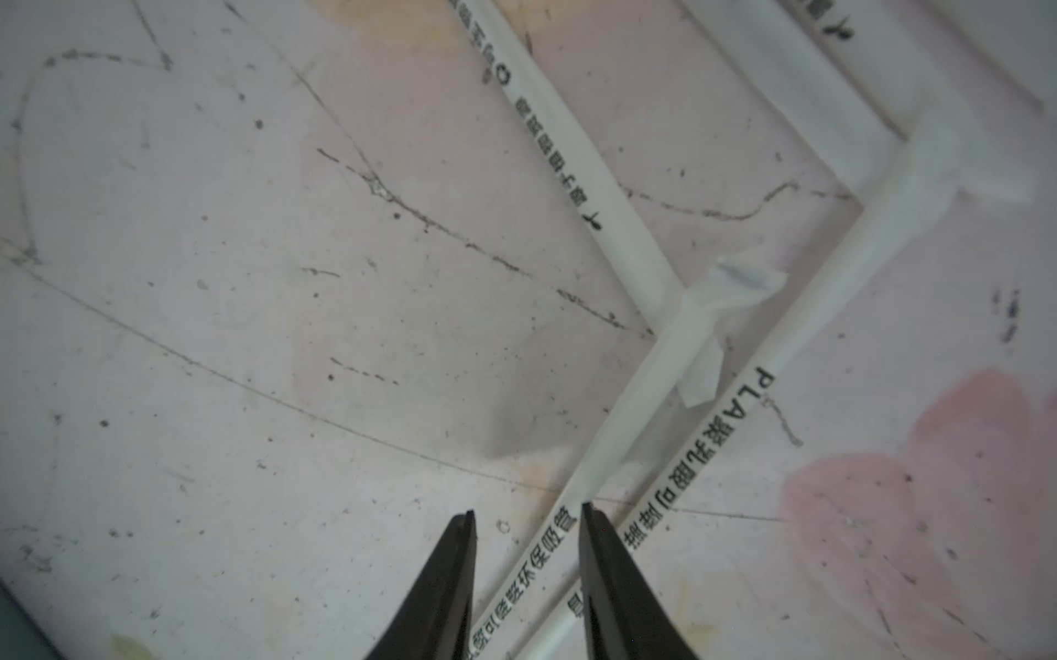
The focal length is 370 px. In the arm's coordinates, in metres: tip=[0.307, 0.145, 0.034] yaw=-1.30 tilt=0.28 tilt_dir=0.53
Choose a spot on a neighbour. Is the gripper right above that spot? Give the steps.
Neighbour: at (708, 446)
Where the gripper would land: (530, 483)
Error right in the picture ≈ 0.053 m
Error up in the picture ≈ 0.014 m
Picture right, in the arm's axes = (cos(yaw), sin(yaw)) = (cos(-1.30), sin(-1.30)) = (0.267, -0.964)
Picture up, in the arm's axes = (-sin(yaw), cos(yaw)) = (0.964, 0.267)
Move = error right × picture right + error up × picture up = 0.053 × (0.267, -0.964) + 0.014 × (0.964, 0.267) = (0.028, -0.047) m
Target = tip + move = (0.307, 0.145) + (0.028, -0.047) = (0.335, 0.098) m
Distance to move = √(0.028² + (-0.047)²) = 0.055 m
Lined up (within 0.02 m)? 0.055 ≥ 0.02, so no
